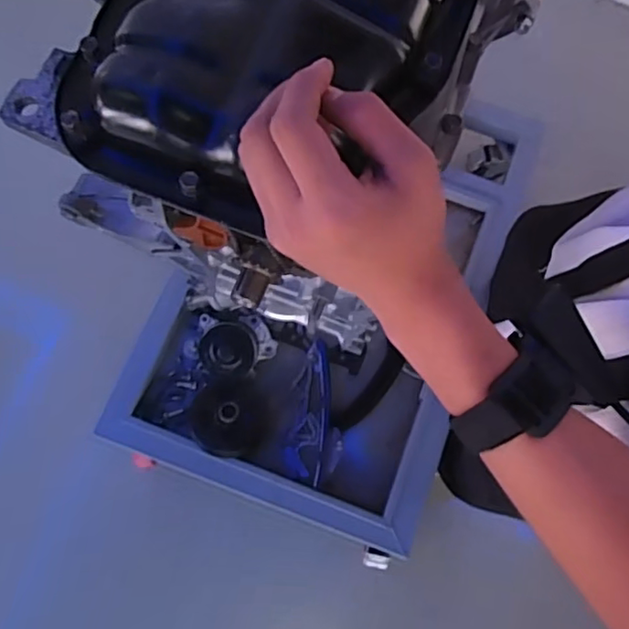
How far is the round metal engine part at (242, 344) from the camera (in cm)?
112.5
